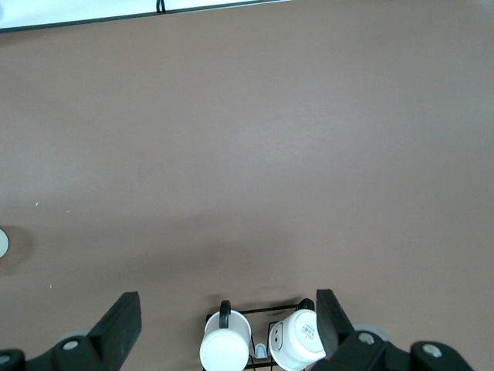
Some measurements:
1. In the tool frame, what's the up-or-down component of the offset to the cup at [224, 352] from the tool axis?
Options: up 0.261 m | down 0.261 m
down 0.261 m
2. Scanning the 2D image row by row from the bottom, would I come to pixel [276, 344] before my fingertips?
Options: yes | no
yes
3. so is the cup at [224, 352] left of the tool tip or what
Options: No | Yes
Yes
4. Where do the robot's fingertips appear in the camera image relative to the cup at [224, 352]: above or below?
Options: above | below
above
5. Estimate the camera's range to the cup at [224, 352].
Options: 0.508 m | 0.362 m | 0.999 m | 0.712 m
0.508 m
